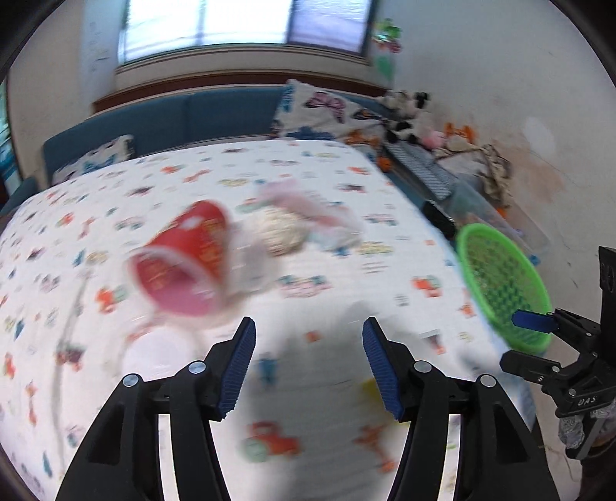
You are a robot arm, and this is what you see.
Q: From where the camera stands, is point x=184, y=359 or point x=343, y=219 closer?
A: Point x=184, y=359.
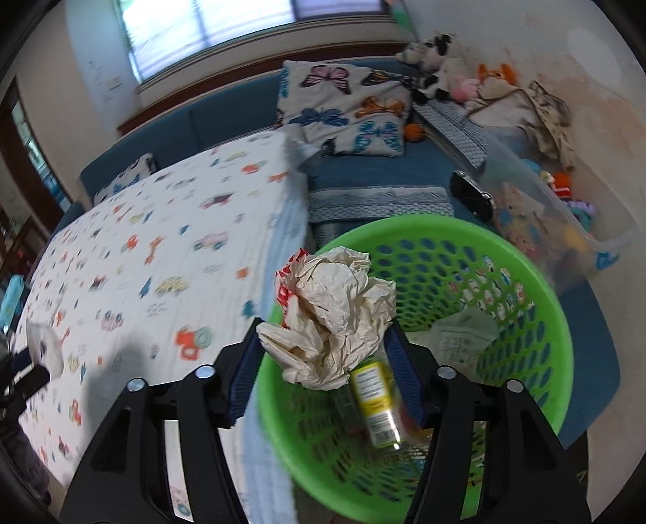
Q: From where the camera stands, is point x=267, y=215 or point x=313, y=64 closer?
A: Point x=267, y=215.
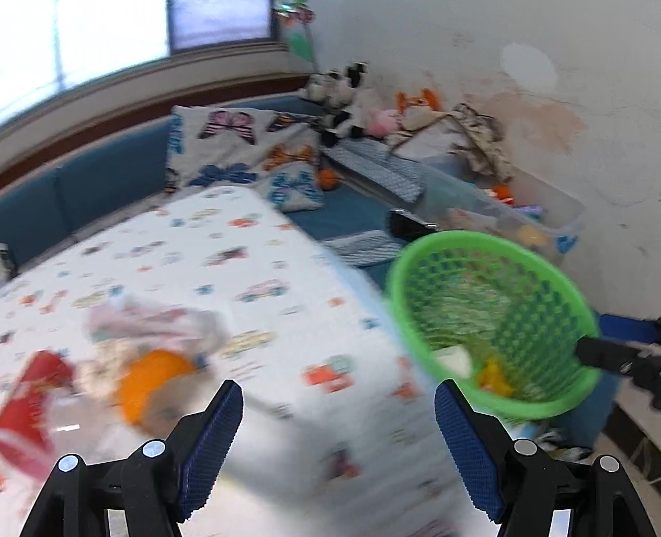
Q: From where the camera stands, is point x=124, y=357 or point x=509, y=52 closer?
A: Point x=124, y=357.
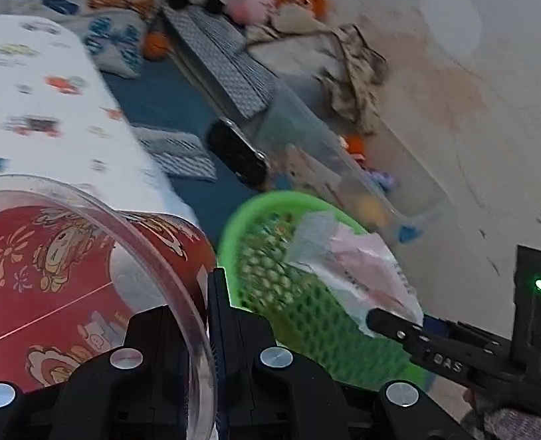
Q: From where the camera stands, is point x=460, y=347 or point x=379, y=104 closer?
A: Point x=460, y=347.
